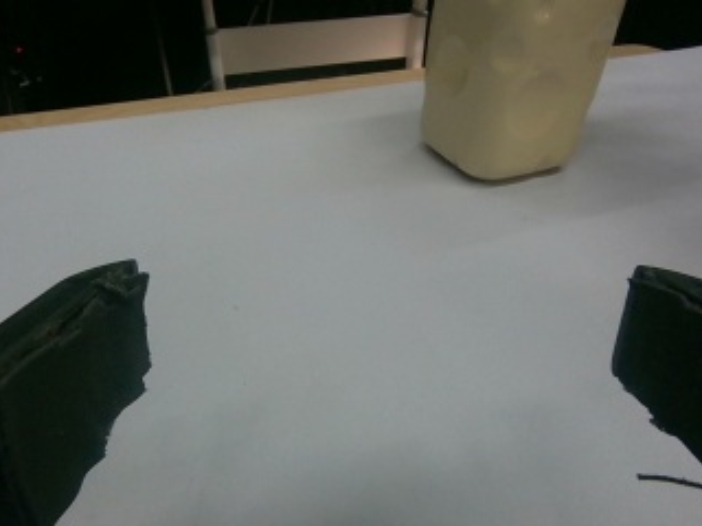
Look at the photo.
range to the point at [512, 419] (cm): 17
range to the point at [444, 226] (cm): 26
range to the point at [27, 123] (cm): 41
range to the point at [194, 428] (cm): 16
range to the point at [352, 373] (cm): 18
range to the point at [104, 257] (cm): 23
